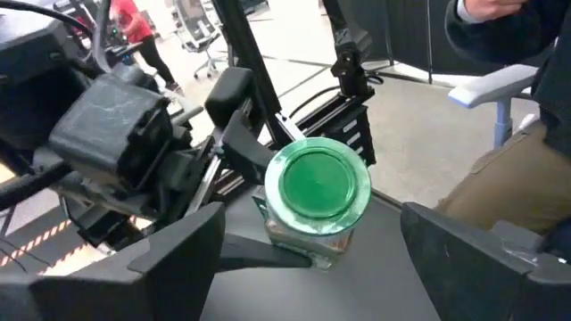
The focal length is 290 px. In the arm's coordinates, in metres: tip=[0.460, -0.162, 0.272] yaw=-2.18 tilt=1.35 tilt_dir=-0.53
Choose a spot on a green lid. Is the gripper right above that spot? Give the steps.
Green lid: at (317, 183)
Where the gripper would land: (316, 218)
Error right in the picture ≈ 0.003 m
Error up in the picture ≈ 0.013 m
Picture right, in the arm's axes = (cos(yaw), sin(yaw)) = (cos(-2.18), sin(-2.18)) = (-0.572, -0.820)
Picture up, in the arm's axes = (-sin(yaw), cos(yaw)) = (0.820, -0.572)
Move = error right × picture right + error up × picture up = 0.003 × (-0.572, -0.820) + 0.013 × (0.820, -0.572) = (0.009, -0.010) m
Target = tip + move = (0.460, -0.162) + (0.009, -0.010) = (0.469, -0.172) m
Length of the move = √(0.009² + (-0.010)²) = 0.013 m
Lined up (within 0.02 m)? 0.013 < 0.02, so yes
